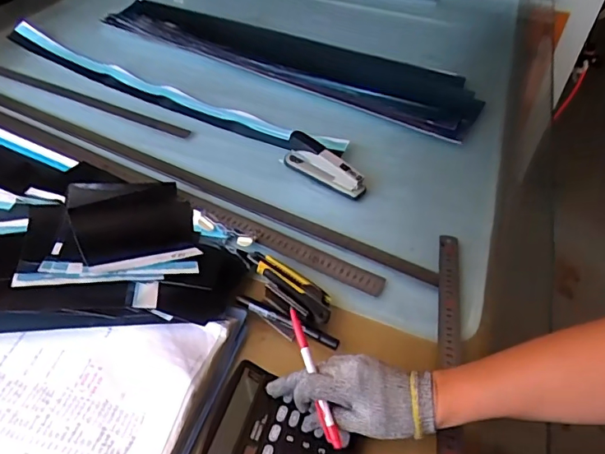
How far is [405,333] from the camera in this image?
0.634m

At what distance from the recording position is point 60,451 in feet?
1.571

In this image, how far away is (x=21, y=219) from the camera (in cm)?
67.7

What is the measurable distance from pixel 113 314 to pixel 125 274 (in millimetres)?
58

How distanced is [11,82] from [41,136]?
0.229 m

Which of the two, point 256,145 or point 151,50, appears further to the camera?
point 151,50

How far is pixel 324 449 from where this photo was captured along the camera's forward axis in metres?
0.491

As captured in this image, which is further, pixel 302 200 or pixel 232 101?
pixel 232 101

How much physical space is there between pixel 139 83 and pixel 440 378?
0.835m

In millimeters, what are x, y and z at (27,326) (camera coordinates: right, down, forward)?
(-303, 109, 541)

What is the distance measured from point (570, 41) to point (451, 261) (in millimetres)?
1686

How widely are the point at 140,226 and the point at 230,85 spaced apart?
1.554 feet

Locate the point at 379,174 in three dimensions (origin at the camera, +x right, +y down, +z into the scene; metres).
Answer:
(0.139, -0.094, 0.888)

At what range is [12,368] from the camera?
1.773 feet

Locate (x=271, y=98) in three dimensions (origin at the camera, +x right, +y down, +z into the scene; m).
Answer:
(-0.065, -0.271, 1.032)

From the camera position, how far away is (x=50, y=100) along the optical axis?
37.45 inches

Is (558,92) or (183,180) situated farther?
(558,92)

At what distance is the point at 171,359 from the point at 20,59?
2.753ft

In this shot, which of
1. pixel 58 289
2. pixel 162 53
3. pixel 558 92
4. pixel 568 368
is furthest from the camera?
pixel 558 92

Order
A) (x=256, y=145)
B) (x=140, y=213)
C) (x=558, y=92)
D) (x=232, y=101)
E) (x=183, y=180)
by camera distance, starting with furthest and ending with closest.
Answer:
1. (x=558, y=92)
2. (x=232, y=101)
3. (x=256, y=145)
4. (x=183, y=180)
5. (x=140, y=213)

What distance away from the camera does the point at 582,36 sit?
194.5 cm

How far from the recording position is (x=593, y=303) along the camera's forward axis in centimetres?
183.8

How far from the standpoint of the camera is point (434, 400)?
466mm
